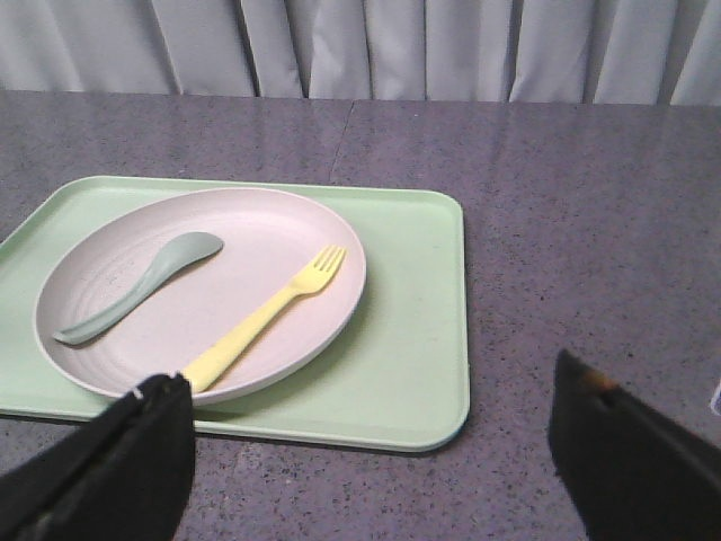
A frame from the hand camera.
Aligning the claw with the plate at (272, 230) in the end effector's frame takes 78 mm to the left and 73 mm down.
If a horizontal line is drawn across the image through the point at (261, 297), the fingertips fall below it.
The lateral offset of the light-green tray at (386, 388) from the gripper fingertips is 14 mm to the right.
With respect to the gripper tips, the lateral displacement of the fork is 36 mm to the left.
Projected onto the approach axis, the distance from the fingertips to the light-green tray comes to 199 mm.
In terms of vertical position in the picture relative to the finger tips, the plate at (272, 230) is further up.
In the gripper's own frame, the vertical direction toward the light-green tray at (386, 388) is down.
